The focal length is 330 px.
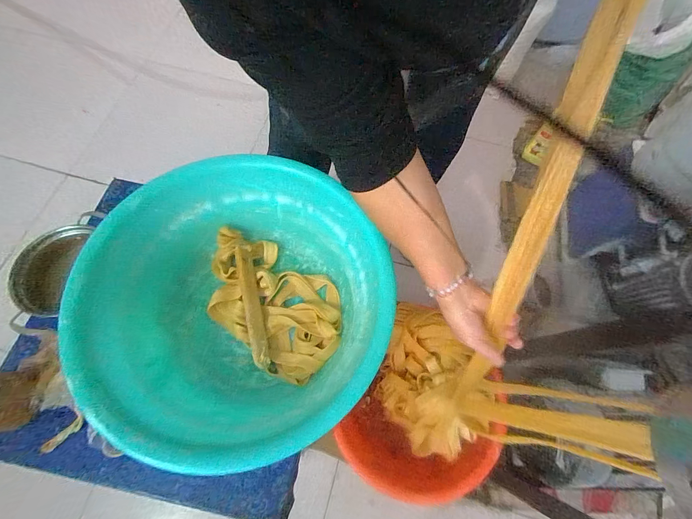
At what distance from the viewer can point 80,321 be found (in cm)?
41.6

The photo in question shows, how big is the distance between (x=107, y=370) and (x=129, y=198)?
243mm

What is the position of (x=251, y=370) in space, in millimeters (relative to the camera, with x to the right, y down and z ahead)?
(-160, 187, 548)

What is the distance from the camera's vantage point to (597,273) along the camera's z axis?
3.233 feet

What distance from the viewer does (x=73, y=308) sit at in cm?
41.2

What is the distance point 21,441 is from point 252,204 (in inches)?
19.04

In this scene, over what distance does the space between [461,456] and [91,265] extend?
2.709ft

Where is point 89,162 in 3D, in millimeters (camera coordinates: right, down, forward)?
(-878, -333, 1115)

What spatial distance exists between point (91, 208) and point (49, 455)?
126.2 centimetres

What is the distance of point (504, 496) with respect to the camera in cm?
85.6

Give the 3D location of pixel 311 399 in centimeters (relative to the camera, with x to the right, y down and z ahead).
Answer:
(-4.8, 19.5, 45.3)

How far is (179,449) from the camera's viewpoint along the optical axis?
37.8 centimetres

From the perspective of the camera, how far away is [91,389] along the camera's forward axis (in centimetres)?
39.3

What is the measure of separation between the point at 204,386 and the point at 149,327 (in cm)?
12.5

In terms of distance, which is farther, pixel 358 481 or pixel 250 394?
pixel 358 481

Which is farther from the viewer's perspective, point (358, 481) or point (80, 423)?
point (358, 481)

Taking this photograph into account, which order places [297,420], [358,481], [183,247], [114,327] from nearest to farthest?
[297,420], [114,327], [183,247], [358,481]

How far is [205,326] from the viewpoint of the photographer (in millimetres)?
575

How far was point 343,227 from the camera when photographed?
52.8cm

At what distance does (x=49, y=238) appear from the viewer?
54.3 centimetres

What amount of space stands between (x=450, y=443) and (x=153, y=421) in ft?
2.088

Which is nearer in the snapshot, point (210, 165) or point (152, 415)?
point (152, 415)

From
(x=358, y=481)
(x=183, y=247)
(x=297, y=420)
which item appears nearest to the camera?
(x=297, y=420)
